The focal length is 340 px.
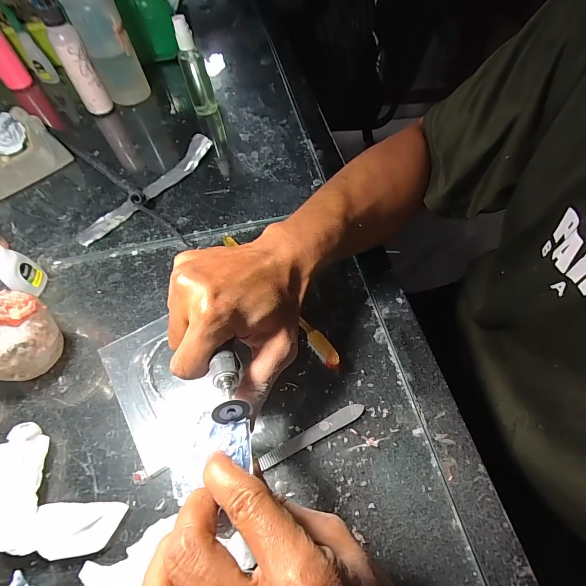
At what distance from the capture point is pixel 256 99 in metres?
0.551

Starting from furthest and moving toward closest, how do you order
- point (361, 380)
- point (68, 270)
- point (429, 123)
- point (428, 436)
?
point (68, 270) > point (429, 123) > point (361, 380) > point (428, 436)

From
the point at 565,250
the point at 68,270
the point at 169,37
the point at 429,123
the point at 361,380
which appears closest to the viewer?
the point at 565,250

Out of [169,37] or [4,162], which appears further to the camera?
[169,37]

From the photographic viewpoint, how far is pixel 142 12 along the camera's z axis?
58.9 centimetres

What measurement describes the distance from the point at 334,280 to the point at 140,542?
0.265 meters

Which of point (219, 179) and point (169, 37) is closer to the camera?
point (219, 179)

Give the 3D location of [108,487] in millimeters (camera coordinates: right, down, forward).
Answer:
(-137, 148, 255)

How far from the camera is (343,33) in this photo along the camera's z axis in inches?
41.82

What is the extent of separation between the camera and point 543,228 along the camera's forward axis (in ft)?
0.837

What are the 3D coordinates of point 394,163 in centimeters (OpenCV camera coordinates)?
(10.2, -12.4, 33.6)

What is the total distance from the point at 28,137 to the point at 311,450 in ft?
1.784

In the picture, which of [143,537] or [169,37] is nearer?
[143,537]

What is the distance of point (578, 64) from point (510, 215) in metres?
0.108

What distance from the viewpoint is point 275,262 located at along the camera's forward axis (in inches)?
10.09

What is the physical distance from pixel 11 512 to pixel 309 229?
11.44 inches

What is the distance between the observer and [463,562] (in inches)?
7.98

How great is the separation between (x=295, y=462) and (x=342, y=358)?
3.69 inches

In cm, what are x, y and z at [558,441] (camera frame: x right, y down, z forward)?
(22.2, 12.4, 25.3)

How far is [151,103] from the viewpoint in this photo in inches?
23.61

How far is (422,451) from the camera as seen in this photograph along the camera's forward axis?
24.5 centimetres

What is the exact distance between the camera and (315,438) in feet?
0.839

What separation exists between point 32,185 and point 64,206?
0.069m
